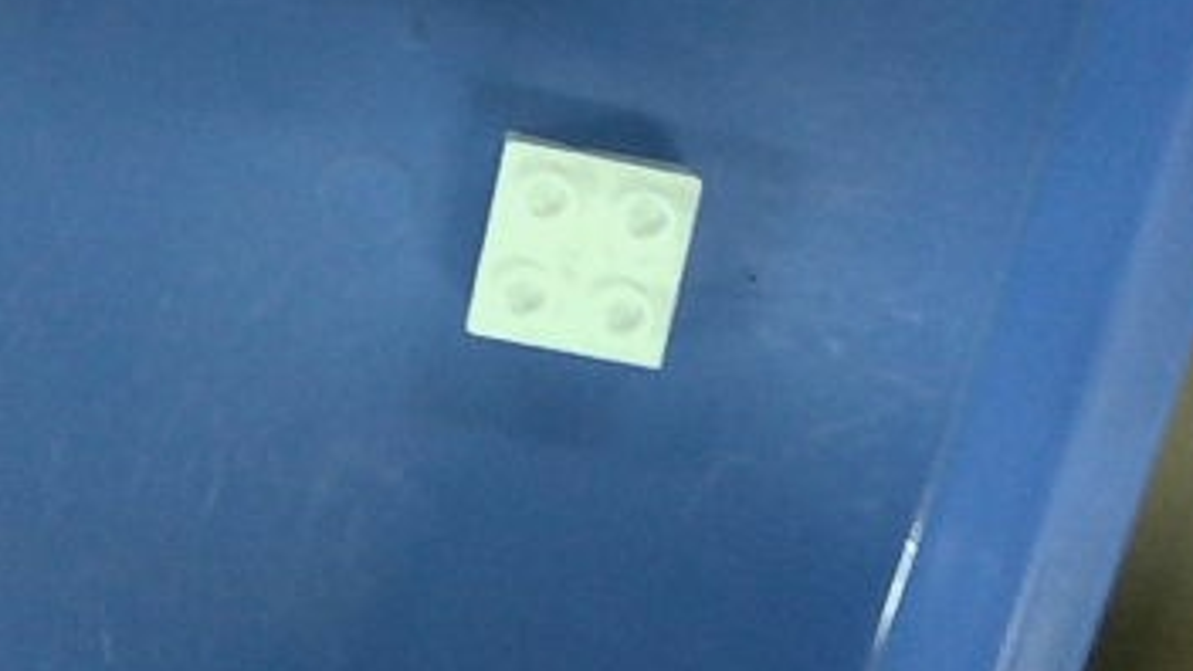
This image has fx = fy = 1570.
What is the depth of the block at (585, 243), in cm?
25.9
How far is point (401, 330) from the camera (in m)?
0.27
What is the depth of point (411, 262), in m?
0.27
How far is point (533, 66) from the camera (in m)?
0.27
